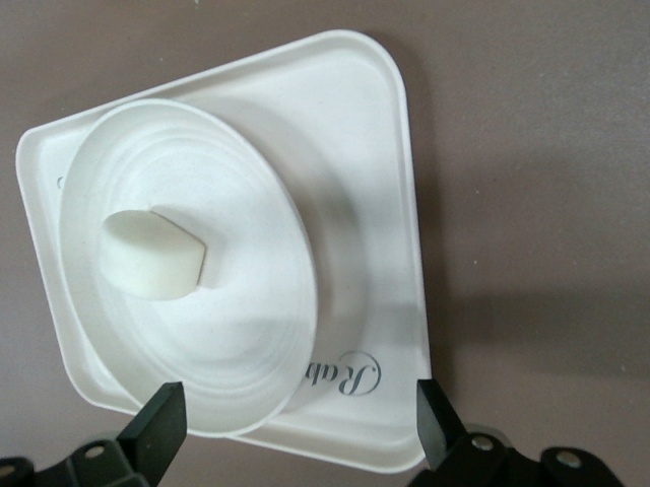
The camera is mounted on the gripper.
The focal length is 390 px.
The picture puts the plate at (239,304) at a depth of 9.4 inches.
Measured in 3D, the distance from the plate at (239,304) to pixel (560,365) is 6.7 inches.
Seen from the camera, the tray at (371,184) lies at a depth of 7.4 inches.
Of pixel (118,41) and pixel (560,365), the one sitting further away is pixel (118,41).
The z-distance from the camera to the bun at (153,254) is 8.2 inches.
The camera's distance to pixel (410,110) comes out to 7.0 inches.
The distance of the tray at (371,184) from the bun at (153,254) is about 4.7 inches.
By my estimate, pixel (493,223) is 6.8 inches from the camera.
